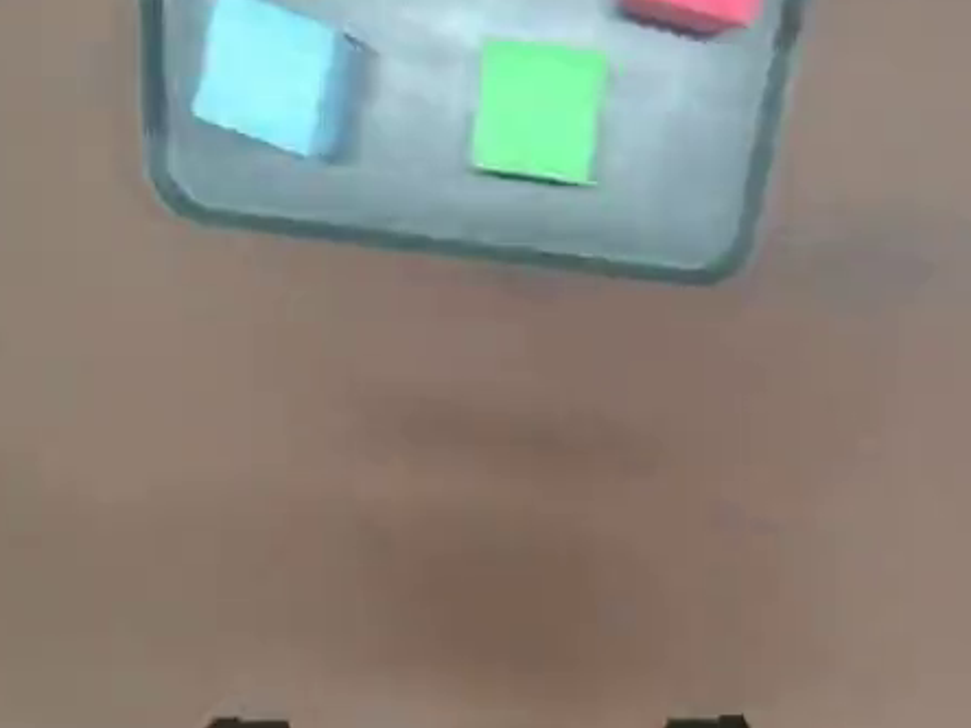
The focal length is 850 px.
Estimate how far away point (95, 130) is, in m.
0.47
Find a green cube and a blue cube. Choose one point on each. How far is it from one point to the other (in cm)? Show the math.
Green cube: at (543, 90), depth ≈ 41.6 cm
Blue cube: at (276, 68), depth ≈ 41.6 cm
Gap across the image ≈ 13.3 cm
Depth gap = 41.6 − 41.6 = 0.0 cm
Total distance = √(gap across the image² + depth gap²) = √(13.3² + 0.0²) = 13.3 cm
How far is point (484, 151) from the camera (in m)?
0.43
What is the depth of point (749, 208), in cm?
49.7
